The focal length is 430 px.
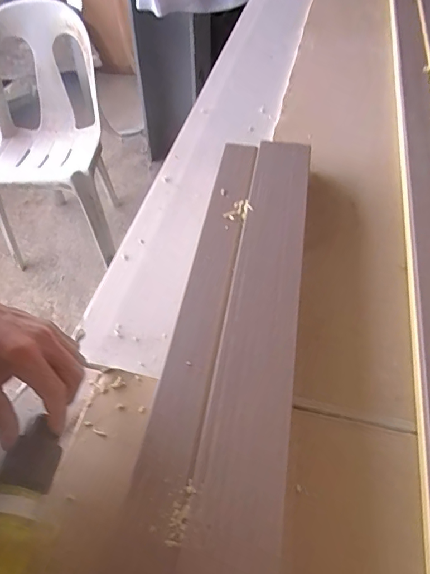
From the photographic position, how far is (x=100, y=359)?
43.8 centimetres

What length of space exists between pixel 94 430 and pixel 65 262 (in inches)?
61.98

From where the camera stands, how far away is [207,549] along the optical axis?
31.4cm

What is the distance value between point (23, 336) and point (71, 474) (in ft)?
0.428

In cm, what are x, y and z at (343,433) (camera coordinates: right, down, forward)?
(11.5, 13.2, 38.9)

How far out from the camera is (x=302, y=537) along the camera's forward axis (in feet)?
1.067

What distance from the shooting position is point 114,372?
0.420 meters

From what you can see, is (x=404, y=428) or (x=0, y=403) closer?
(x=0, y=403)

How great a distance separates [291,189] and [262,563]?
0.407m

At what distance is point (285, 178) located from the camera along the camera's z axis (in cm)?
56.9

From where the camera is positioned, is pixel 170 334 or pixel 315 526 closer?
pixel 315 526

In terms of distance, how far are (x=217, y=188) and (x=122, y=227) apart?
1.521m

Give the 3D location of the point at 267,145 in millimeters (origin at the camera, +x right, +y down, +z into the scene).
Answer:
(71, -195, 618)

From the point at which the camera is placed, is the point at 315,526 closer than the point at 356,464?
Yes

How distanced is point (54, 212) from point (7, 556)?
2.001 meters

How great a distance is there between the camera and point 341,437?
15.19 inches

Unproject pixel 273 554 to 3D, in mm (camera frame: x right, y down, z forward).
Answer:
(42, 197, 311)

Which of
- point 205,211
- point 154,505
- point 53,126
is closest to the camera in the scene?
point 154,505

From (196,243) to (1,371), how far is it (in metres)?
0.286

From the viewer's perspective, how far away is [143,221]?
2.007 feet

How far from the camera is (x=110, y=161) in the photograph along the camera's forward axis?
2.397 meters

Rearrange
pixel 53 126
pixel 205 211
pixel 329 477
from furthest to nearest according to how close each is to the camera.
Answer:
1. pixel 53 126
2. pixel 205 211
3. pixel 329 477

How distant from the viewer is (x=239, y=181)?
0.570m
